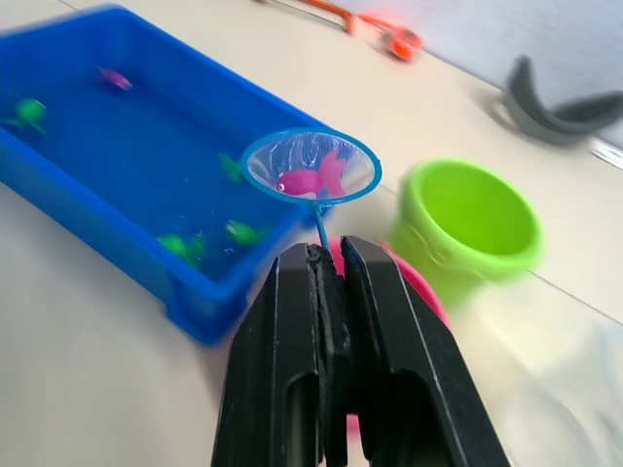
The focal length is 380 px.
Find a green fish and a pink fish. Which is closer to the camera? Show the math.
Green fish: pixel (29, 109), depth ≈ 31.5 cm
Pink fish: pixel (302, 182), depth ≈ 20.3 cm
Depths: 20.3 < 31.5
Closer to the camera: pink fish
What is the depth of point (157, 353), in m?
0.260
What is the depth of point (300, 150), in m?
0.208
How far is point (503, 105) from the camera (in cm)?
64.6
